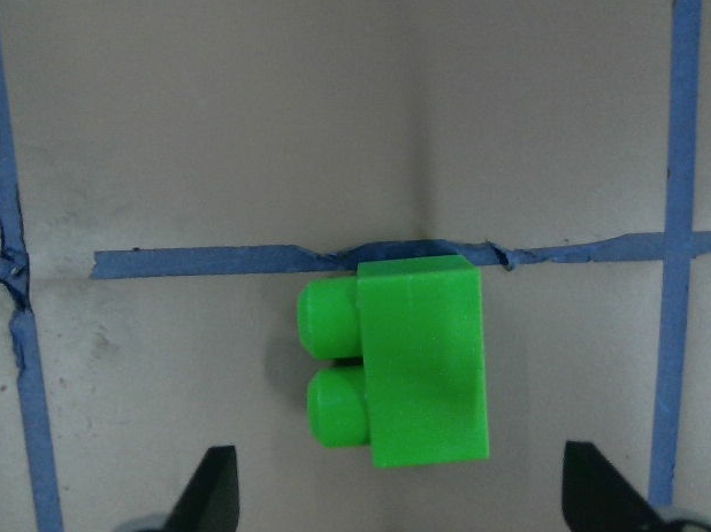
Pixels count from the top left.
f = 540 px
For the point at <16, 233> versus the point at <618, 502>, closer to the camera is the point at <618, 502>.
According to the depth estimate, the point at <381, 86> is 184 mm from the camera.
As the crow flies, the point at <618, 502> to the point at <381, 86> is 141 mm.
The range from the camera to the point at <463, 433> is 168 mm.
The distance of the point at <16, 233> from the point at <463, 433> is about 169 mm.
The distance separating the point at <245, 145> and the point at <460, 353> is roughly 101 mm.
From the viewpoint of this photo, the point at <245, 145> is 187 mm away.
